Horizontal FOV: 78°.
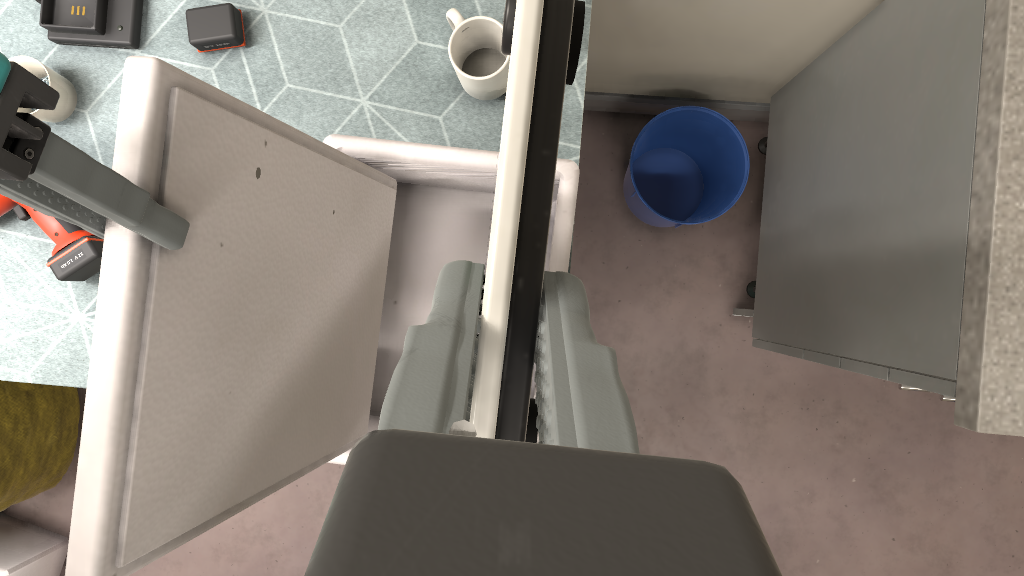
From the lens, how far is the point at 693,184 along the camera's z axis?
1.533 metres

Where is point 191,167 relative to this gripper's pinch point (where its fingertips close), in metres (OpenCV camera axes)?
(-0.183, -0.071, 0.191)

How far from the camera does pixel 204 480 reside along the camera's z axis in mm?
407

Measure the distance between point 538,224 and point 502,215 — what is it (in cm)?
1.5

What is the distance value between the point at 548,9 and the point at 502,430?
0.101m

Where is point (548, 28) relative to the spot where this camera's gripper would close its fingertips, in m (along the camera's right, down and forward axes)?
(0.009, -0.064, -0.018)

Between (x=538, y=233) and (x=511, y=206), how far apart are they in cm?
1.5

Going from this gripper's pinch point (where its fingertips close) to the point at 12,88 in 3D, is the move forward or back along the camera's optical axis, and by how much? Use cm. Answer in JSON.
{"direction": "forward", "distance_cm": 5.7}

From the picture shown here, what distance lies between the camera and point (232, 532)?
1.583m

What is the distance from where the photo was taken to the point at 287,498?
1577 mm

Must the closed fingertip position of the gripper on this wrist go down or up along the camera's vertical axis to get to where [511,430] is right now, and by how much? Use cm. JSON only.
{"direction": "down", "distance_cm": 3.2}

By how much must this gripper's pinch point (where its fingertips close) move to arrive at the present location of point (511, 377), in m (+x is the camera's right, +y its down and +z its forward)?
(0.000, 0.020, -0.018)

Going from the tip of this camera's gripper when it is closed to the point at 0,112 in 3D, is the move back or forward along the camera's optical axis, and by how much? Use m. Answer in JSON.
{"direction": "forward", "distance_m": 0.054}

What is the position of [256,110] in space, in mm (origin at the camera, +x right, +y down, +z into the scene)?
(-171, -119, 421)

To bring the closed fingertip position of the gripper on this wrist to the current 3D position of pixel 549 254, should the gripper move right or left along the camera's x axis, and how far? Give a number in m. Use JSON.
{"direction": "right", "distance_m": 0.051}

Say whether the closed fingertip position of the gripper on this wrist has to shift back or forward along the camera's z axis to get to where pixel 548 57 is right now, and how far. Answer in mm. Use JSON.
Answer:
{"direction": "back", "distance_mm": 18}

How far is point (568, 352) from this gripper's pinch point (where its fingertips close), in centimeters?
4.5

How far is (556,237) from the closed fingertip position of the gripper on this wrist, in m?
0.516

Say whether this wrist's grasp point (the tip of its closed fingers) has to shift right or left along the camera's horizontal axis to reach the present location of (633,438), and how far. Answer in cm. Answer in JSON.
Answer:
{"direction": "right", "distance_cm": 2.1}

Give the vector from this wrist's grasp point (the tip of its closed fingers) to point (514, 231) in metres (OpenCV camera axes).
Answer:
(0.001, -0.014, -0.030)
